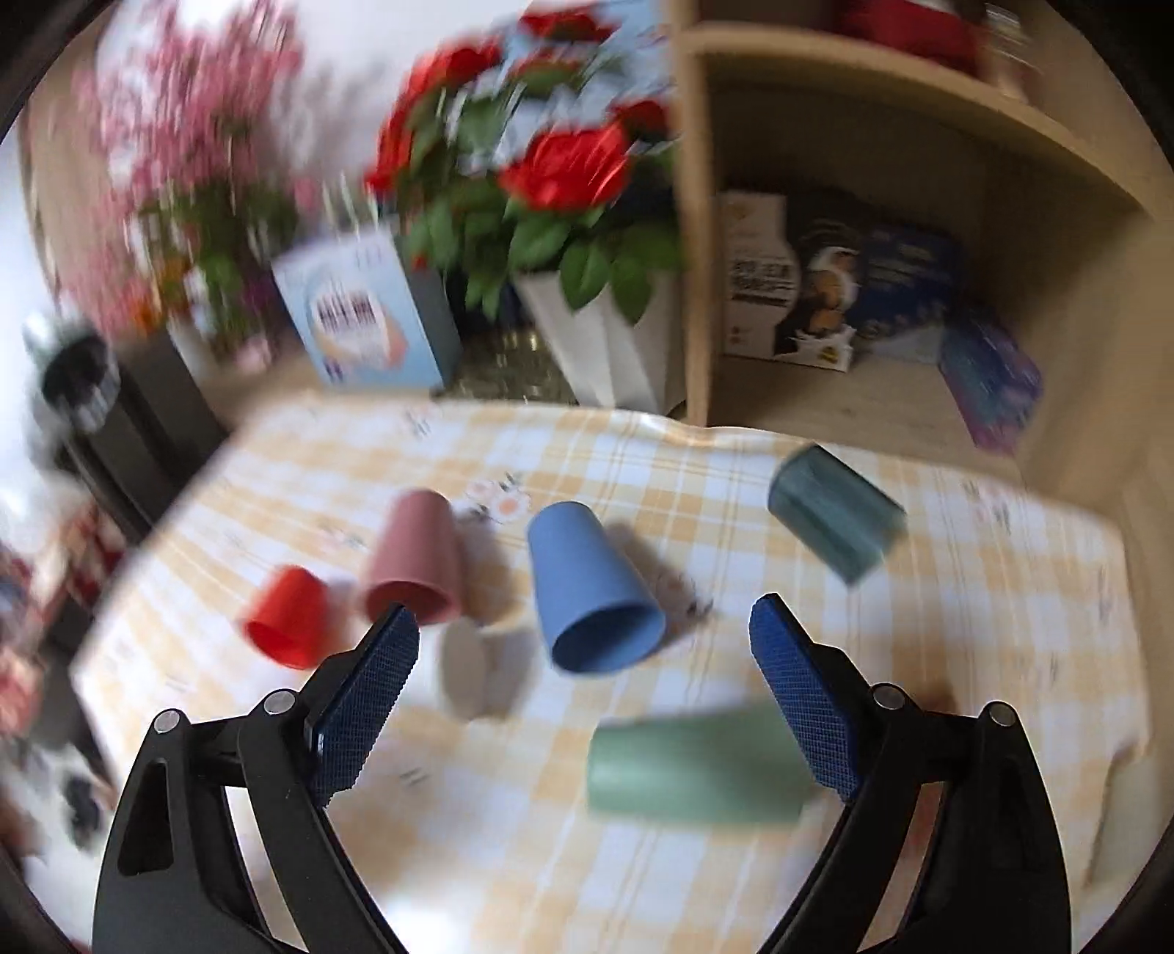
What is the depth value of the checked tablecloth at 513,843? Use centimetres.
Maybe 20.4 centimetres.
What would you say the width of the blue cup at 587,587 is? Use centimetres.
roughly 6.4 centimetres
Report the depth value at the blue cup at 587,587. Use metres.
Somewhere near 0.251 metres.
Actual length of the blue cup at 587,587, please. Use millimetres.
122 millimetres or so.
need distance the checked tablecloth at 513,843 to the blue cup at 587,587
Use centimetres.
It comes to 16.5 centimetres.
